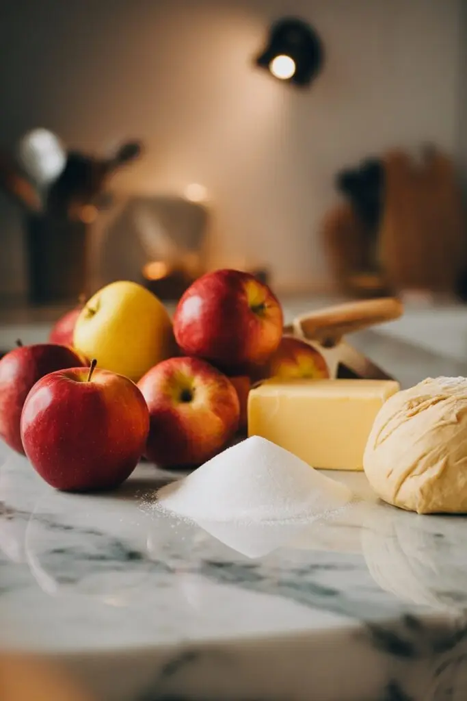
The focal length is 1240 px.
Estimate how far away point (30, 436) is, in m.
0.755
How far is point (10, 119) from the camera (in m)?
2.137
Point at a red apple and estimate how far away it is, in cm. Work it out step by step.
Pixel: (84, 429)
Edge pixels: (22, 443), (147, 413)
Size in the image = sqrt((147 - 22)^2 + (443 - 413)^2) = 129 px
Real size ≈ 7.8 cm
Distance = focal length * real size / size in the image = 1240 * 7.8 / 129 = 75.0 cm
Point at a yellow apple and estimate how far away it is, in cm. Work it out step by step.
Pixel: (124, 329)
Edge pixels: (81, 311), (174, 351)
Size in the image = sqrt((174 - 81)^2 + (351 - 311)^2) = 101 px
Real size ≈ 7.3 cm
Distance = focal length * real size / size in the image = 1240 * 7.3 / 101 = 89.6 cm
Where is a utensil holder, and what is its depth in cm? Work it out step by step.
Pixel: (55, 259)
Edge pixels: (54, 216), (56, 301)
Size in the image = sqrt((56 - 54)^2 + (301 - 216)^2) = 85 px
Real size ≈ 13.6 cm
Distance = focal length * real size / size in the image = 1240 * 13.6 / 85 = 198.4 cm
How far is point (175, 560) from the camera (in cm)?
63.9
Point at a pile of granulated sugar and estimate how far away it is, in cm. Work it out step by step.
Pixel: (254, 488)
Edge pixels: (157, 492), (345, 487)
Size in the image = sqrt((345 - 157)^2 + (492 - 487)^2) = 188 px
Real size ≈ 11.0 cm
Distance = focal length * real size / size in the image = 1240 * 11.0 / 188 = 72.6 cm
